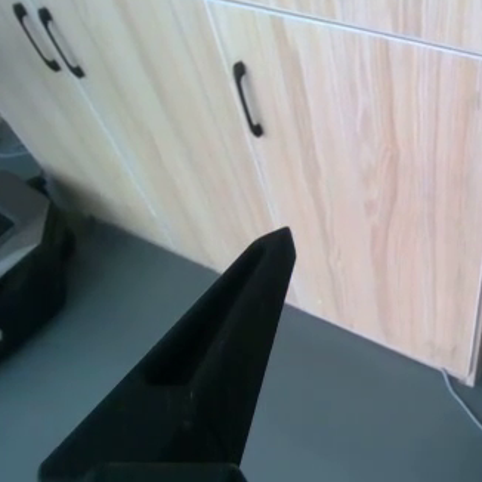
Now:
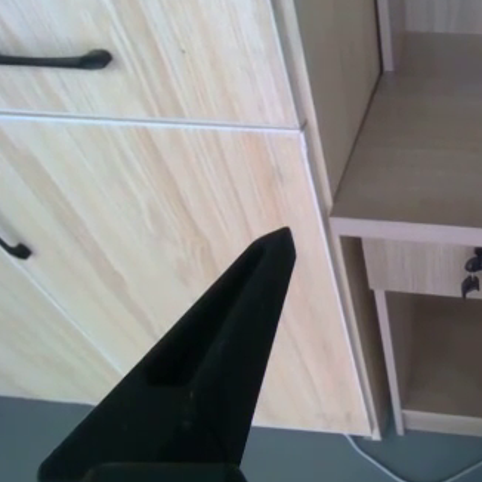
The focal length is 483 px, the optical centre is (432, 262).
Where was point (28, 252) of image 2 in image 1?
[261, 132]
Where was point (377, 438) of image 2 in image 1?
[471, 384]
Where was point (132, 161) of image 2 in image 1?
[367, 68]
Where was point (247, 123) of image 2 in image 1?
[469, 49]
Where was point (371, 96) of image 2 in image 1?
out of view
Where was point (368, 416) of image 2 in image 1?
[471, 357]
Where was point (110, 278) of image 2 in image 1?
[310, 168]
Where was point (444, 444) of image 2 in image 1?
out of view
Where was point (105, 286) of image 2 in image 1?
[304, 174]
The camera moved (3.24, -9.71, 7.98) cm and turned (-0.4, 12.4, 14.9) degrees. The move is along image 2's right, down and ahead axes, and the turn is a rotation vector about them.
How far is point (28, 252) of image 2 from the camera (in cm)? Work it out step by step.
In image 1: (261, 132)
Lens distortion: too large to triangulate
Depth by eye ~ 56.9 cm
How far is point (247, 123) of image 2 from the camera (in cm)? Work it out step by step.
In image 1: (469, 49)
Lens distortion: small
Corrected for the turn = (469, 49) rotated by (0.4, -12.4, -14.9) degrees = (307, 52)
Shift in y = 52 - 123 = -71 px
Pixels from centre = 52 - 262 = -210 px
Depth = (focal length * move down - pixels from centre * move ahead) / shift = (483 * (-9.71) - (-210) * 7.98) / (-71) = (-4689.93 - (-1675.8)) / (-71) = -3014.13 / (-71) = 42.5 cm
